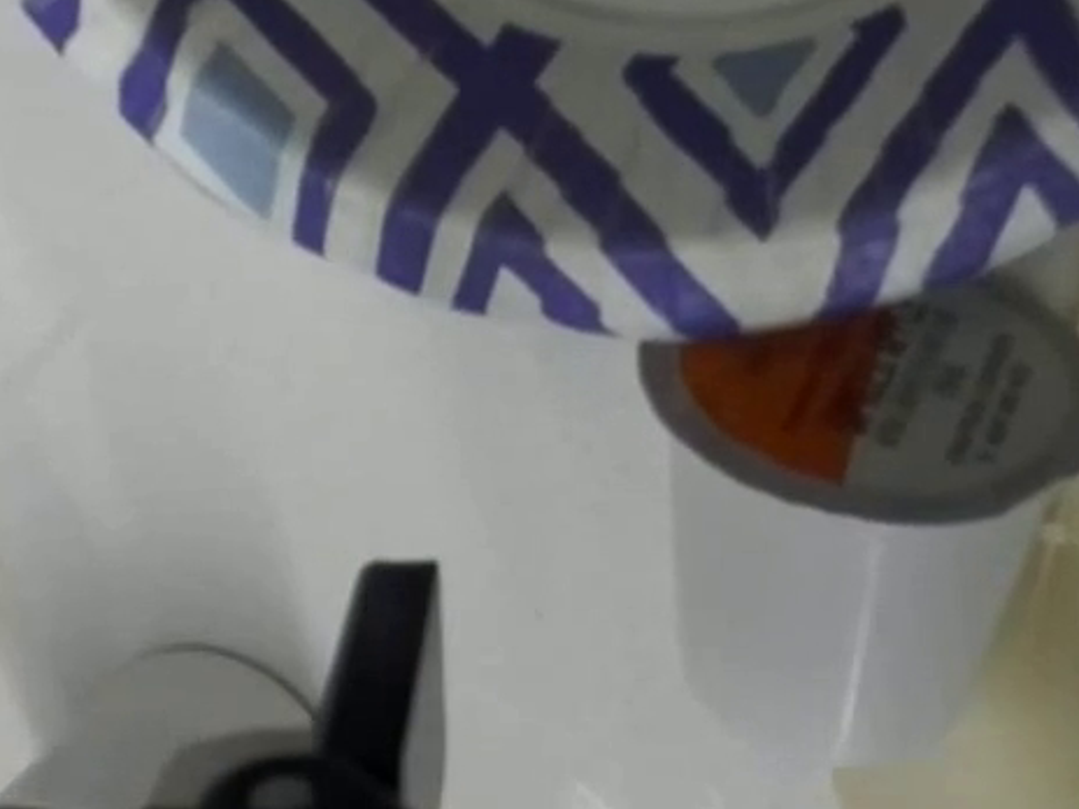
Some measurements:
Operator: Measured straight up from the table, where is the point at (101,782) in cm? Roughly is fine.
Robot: 3 centimetres
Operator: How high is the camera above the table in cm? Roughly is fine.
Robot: 19 centimetres
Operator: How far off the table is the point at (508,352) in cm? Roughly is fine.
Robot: 0 centimetres
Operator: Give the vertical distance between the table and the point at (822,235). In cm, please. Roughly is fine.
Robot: 4 centimetres
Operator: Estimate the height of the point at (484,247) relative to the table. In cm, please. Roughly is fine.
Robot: 4 centimetres
